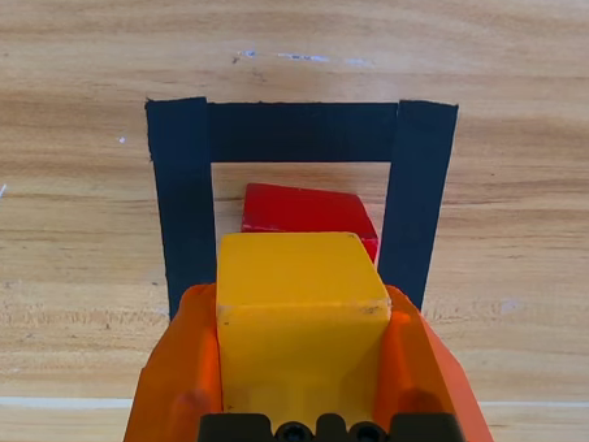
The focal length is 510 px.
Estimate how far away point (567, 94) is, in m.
0.164
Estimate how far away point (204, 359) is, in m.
0.111
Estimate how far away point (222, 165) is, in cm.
17.7
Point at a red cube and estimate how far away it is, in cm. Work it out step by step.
Location: (308, 219)
Edges: (244, 200), (375, 230)
Apparent span = √((375 − 244)² + (230 − 200)²) = 134 px
Actual span ≈ 4.4 cm
Depth = focal length × actual span / apparent span = 510 × 4.4 / 134 = 16.7 cm
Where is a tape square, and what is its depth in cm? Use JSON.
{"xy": [299, 134], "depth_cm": 17.1}
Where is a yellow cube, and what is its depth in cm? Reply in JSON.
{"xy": [299, 323], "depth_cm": 11.8}
